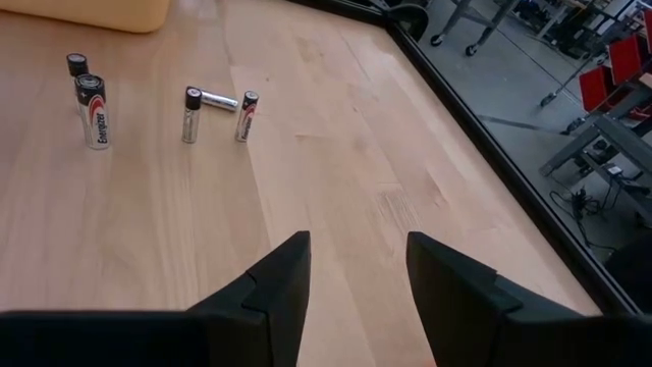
Looking down from my wrist, is the silvery battery at pixel (194, 93) off to my left? Write 1 for yes and 0 for no.
=> 1
How far forward along the gripper's pointing direction does the silvery battery at pixel (194, 93) sit relative to the gripper's fingertips?
=> 12.2 centimetres
